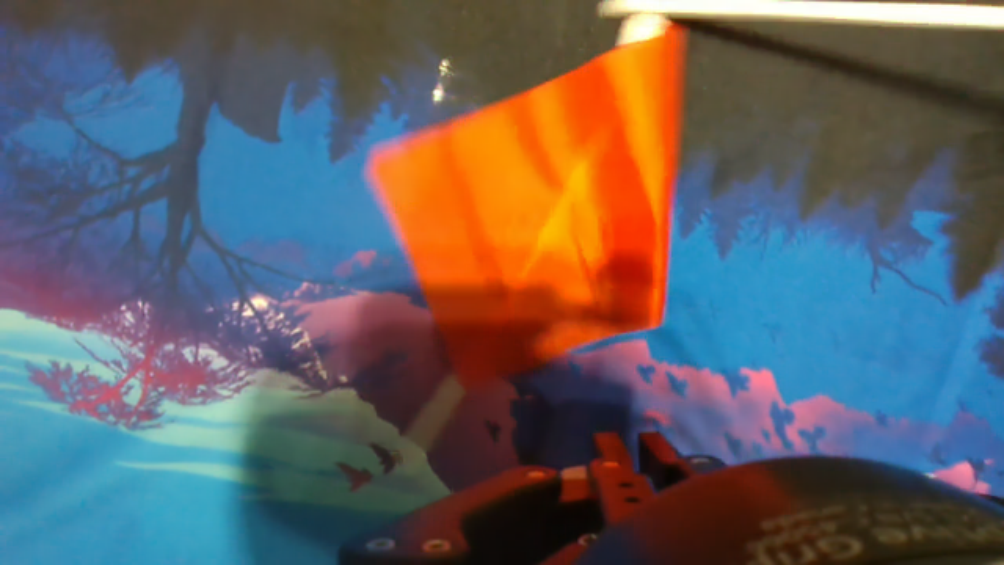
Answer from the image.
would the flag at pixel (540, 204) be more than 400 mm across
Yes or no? no
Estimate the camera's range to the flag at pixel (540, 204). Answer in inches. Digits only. 15.1
